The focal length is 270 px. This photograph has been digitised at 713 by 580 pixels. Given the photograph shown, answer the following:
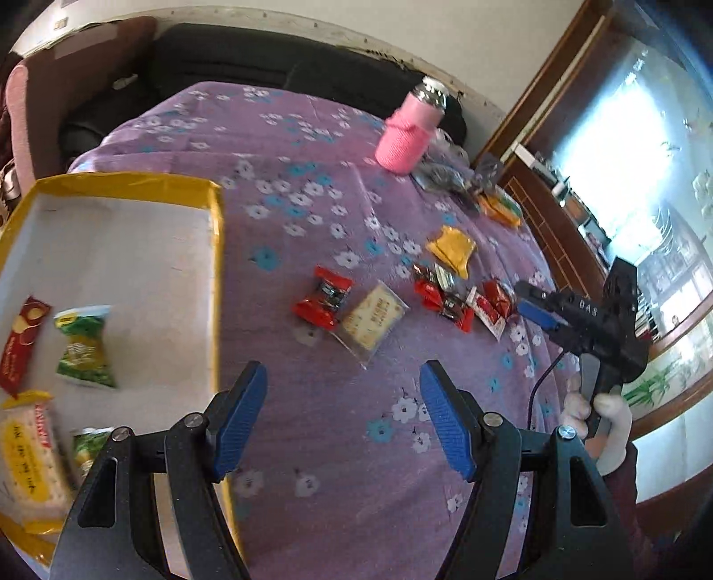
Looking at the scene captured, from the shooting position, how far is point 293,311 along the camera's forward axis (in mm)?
229

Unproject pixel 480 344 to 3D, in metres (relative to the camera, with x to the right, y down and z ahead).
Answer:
(0.166, 0.063, 0.299)

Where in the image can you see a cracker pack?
[27,460]

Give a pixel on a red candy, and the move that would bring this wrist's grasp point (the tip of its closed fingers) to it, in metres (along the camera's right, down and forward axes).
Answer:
[322, 297], offset (-0.017, -0.031, 0.100)

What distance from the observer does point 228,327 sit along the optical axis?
0.199 meters

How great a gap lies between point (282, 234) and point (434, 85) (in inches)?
13.49

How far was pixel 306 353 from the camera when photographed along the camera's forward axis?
214 millimetres

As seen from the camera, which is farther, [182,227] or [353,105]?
[353,105]

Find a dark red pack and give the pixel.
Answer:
[22, 343]

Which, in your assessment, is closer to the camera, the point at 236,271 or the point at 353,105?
the point at 236,271

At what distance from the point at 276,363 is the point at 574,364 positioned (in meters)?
0.509

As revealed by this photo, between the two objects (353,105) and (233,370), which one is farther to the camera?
(353,105)

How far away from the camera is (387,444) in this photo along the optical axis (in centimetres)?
19.3

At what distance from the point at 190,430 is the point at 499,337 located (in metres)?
0.354

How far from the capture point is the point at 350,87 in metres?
1.124

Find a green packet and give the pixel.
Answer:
(85, 345)

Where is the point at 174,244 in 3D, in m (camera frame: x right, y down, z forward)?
(-0.150, -0.043, 0.210)

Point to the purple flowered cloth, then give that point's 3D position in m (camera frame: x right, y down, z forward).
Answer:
[312,446], at (-0.022, 0.109, 0.173)

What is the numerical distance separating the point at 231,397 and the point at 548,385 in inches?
16.55

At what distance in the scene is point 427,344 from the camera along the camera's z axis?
0.267 m

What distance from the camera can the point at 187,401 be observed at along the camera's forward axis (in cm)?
15.0

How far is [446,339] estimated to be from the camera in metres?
0.281

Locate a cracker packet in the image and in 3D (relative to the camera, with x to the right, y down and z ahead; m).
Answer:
(372, 319), at (0.027, 0.024, 0.246)
